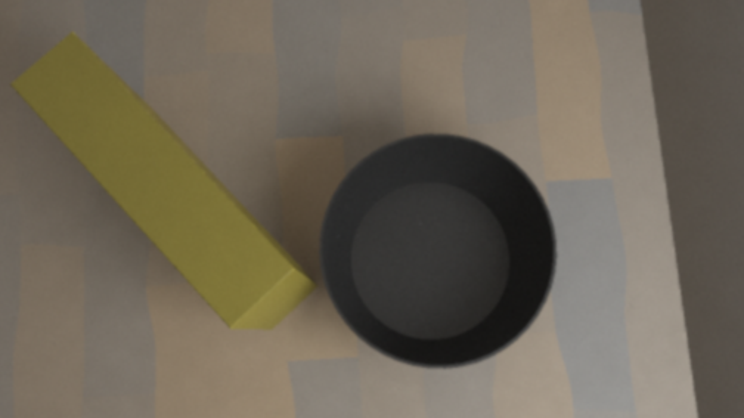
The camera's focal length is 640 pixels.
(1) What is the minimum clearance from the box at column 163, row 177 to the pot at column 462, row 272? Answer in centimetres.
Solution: 0.9
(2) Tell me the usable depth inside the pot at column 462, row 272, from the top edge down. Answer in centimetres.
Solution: 6.5
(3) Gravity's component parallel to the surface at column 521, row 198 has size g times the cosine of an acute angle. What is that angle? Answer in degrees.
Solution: 8
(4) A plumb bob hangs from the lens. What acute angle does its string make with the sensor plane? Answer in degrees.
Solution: 79
